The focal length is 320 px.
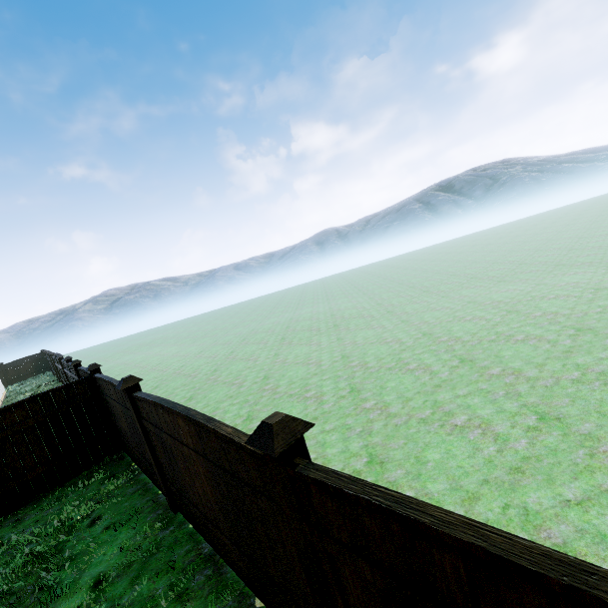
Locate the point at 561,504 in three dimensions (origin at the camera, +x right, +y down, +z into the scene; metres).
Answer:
(2.65, 2.07, 3.27)

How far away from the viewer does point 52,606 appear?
393 cm

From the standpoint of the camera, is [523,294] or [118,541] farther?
[523,294]

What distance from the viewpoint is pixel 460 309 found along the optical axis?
1122cm

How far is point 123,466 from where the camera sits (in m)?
7.00

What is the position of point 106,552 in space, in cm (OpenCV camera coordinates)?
(-282, 355, 457)

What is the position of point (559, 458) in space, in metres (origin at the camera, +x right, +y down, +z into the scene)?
(3.08, 1.87, 3.83)

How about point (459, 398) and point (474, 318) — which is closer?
point (459, 398)

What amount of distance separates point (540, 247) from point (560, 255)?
14.4 feet

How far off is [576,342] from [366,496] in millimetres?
7183

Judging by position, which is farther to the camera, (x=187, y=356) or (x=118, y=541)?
(x=187, y=356)

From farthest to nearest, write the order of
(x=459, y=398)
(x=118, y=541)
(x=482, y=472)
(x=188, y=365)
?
(x=188, y=365)
(x=459, y=398)
(x=118, y=541)
(x=482, y=472)

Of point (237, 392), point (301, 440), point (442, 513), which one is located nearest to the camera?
point (442, 513)

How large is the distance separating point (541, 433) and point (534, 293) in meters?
8.16

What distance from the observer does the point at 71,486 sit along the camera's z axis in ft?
22.3

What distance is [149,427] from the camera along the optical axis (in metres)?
4.50

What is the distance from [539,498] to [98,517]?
6.54 m

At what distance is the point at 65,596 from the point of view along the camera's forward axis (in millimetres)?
4020

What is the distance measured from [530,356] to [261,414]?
231 inches

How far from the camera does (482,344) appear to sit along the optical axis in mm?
7636

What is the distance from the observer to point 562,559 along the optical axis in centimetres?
96

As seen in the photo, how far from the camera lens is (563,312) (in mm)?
8143

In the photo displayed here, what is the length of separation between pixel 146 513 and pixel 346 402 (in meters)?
4.04
